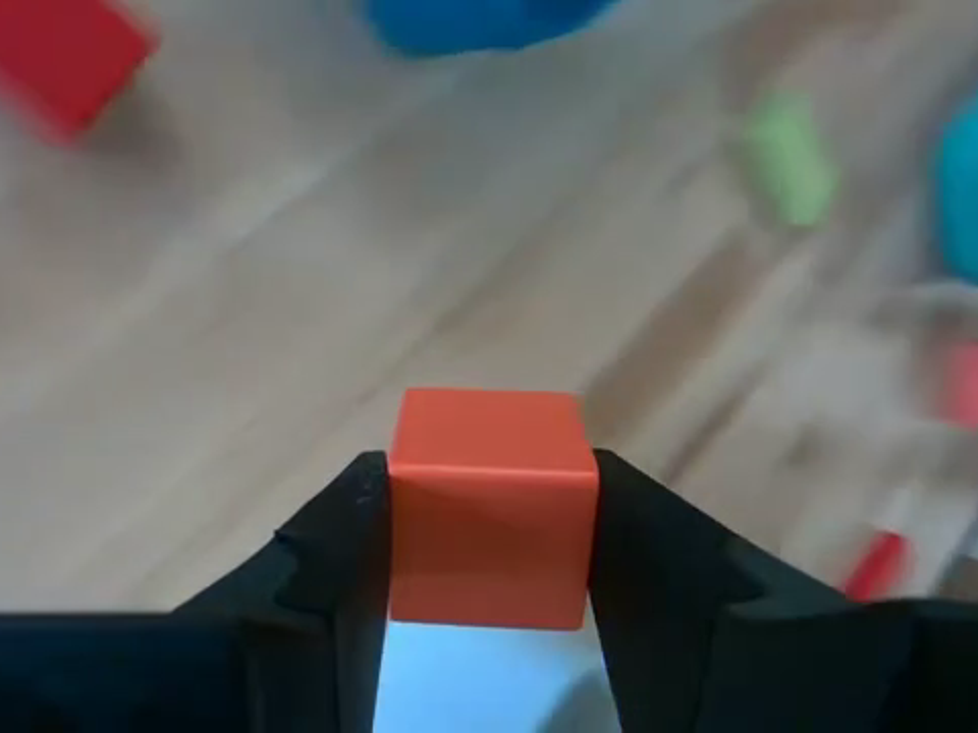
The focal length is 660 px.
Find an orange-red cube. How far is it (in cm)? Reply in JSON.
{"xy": [487, 479], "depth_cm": 9.0}
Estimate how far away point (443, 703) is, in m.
0.236
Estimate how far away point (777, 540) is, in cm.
38.9
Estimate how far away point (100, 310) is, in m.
0.180
